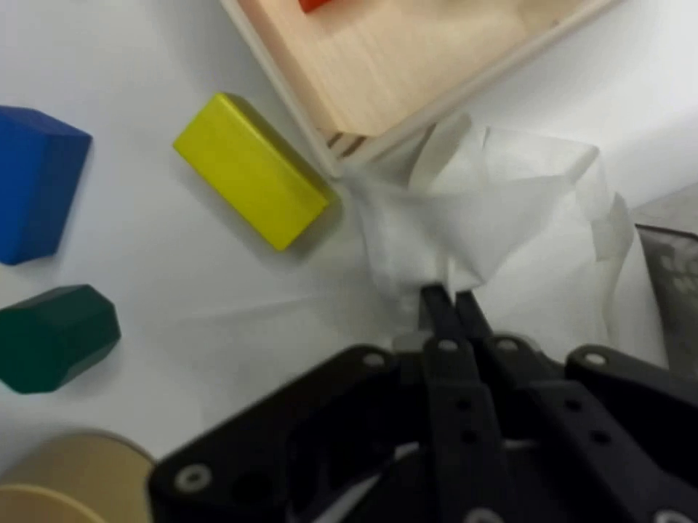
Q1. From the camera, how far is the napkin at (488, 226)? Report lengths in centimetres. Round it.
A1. The napkin at (488, 226) sits about 16 centimetres away.

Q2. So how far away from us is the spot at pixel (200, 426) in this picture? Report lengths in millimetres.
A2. Estimated at 268 millimetres.

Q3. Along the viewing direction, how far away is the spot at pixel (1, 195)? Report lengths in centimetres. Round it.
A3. 22 centimetres from the camera.

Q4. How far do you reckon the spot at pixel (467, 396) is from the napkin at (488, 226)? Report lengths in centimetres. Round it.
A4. It's about 8 centimetres.

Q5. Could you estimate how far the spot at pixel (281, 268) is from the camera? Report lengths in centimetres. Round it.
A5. About 25 centimetres from the camera.

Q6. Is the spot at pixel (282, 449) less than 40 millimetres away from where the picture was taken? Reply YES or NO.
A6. NO

